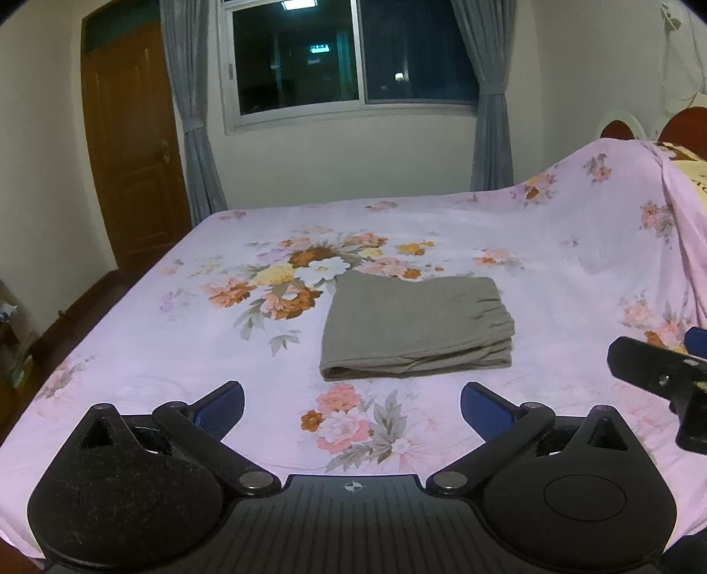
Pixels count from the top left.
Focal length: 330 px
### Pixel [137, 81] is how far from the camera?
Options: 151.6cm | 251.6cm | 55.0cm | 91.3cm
151.6cm

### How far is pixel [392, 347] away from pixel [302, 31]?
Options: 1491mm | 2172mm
2172mm

